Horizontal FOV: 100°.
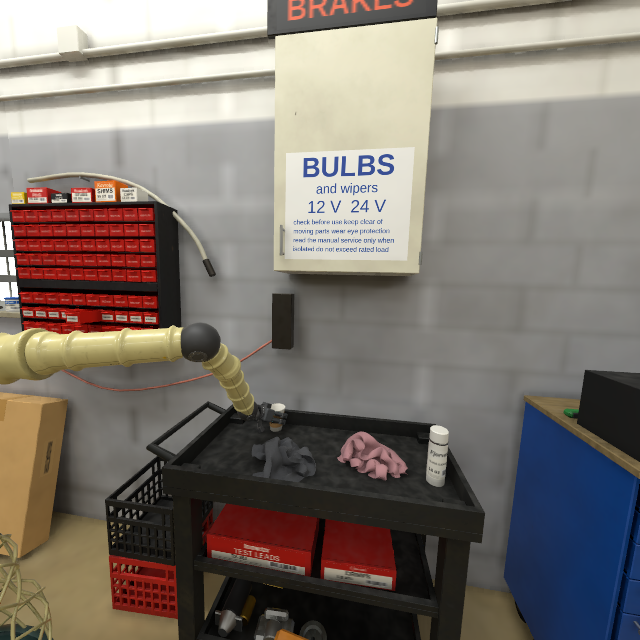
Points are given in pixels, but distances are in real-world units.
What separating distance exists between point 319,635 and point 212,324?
4.656ft

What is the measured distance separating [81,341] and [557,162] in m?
1.821

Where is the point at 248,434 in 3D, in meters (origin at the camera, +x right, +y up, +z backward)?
(-0.341, -0.546, -1.271)

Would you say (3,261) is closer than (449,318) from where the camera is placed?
No

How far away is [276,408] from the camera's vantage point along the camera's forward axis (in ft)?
4.442

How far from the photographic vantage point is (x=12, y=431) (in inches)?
60.27

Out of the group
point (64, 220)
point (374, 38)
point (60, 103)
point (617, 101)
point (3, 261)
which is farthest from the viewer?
point (3, 261)

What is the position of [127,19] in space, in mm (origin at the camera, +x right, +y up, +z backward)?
(-963, 1503, -1334)

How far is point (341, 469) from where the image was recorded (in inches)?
41.11

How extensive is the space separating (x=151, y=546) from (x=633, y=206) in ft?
8.332

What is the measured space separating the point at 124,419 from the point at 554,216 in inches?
97.48

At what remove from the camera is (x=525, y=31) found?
43.07 inches

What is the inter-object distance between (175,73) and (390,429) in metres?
2.057

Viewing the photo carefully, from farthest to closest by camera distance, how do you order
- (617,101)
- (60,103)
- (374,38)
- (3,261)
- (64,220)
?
(3,261) → (60,103) → (64,220) → (617,101) → (374,38)

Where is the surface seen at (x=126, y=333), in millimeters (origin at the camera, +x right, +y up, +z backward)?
(-515, -36, -710)

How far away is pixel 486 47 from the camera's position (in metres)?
1.096

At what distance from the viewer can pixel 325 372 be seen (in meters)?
1.389

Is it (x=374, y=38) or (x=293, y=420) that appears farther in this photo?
(x=293, y=420)

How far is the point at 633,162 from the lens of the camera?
1.090 m

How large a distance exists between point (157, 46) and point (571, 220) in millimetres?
2084

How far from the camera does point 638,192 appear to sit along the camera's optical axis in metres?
1.099

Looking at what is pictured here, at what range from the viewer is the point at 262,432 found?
1.292m

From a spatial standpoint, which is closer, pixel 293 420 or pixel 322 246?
pixel 322 246
